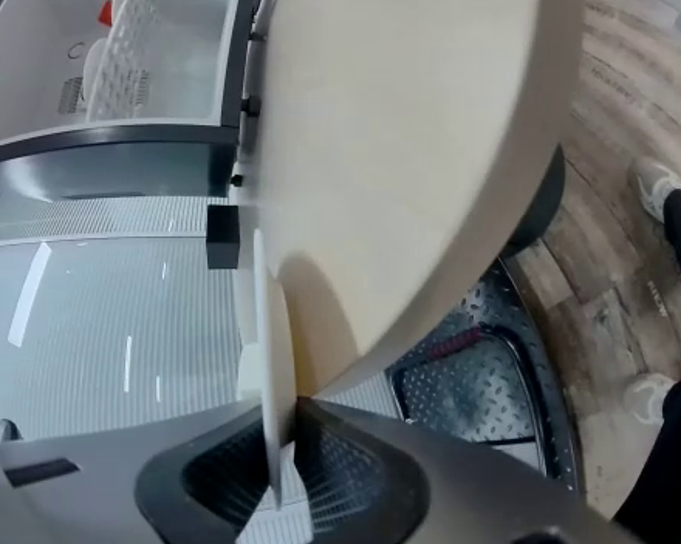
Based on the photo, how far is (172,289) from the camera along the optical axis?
0.748m

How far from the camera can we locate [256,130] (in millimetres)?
265

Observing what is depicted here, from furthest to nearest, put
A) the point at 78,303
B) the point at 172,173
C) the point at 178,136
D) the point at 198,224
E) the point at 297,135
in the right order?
the point at 198,224
the point at 78,303
the point at 172,173
the point at 178,136
the point at 297,135

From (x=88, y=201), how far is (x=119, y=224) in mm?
301

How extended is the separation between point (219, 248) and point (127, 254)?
683mm

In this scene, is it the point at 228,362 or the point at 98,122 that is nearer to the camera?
the point at 98,122

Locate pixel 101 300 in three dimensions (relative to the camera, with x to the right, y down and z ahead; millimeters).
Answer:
(-878, 95, 589)

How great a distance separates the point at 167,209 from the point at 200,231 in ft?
0.741

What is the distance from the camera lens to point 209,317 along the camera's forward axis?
29.83 inches

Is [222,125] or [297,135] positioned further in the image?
[222,125]

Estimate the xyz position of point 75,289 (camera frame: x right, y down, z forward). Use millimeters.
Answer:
(-1009, 52, 549)

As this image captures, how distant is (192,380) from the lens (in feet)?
2.014

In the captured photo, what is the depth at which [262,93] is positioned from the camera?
0.770 feet

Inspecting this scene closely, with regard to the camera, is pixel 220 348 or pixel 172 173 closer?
pixel 172 173

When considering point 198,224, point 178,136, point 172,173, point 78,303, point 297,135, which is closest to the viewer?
point 297,135

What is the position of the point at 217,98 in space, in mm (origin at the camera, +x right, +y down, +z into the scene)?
(-132, -206, 213)

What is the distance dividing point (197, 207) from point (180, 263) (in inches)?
12.99

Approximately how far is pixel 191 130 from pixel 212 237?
26.8 cm

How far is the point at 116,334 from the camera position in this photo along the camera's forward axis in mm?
564

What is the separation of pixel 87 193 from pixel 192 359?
1.932 ft

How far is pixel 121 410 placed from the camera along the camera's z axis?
0.453m

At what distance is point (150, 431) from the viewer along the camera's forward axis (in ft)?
0.163

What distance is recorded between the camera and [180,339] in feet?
2.192
